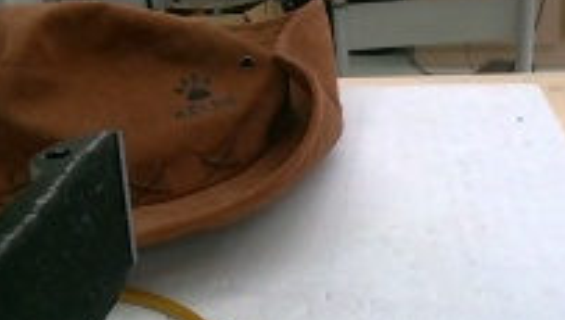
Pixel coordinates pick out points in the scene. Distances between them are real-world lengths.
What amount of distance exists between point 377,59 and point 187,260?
2625 mm

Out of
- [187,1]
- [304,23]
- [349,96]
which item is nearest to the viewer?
[304,23]

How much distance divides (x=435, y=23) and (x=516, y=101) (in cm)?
159.4

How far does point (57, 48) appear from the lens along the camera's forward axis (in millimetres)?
335

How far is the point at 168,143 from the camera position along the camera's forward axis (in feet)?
1.073

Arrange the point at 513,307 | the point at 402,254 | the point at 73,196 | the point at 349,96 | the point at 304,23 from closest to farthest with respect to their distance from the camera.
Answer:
the point at 73,196 → the point at 513,307 → the point at 402,254 → the point at 304,23 → the point at 349,96

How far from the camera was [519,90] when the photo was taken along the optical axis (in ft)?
1.470

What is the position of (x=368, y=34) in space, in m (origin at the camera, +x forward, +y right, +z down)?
(1.966, 0.285, -0.413)

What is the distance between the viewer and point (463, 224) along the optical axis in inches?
11.29

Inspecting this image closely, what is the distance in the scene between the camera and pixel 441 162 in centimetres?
35.0

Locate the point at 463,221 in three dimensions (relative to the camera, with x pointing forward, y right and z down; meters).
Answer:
(0.289, 0.087, 0.029)

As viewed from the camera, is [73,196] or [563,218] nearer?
[73,196]

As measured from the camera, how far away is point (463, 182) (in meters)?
0.323

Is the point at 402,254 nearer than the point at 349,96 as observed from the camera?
Yes

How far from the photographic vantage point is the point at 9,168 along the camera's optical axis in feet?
1.092

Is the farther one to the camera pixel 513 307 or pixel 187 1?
pixel 187 1

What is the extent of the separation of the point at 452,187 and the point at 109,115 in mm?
187

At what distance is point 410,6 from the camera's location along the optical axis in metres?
1.912

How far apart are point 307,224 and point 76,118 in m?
0.135

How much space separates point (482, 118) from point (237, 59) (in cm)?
17.5

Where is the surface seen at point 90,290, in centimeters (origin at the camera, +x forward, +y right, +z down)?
(8.8, -2.7, 1.8)

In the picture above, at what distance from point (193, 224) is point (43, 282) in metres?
0.180

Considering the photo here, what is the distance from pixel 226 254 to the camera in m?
0.284
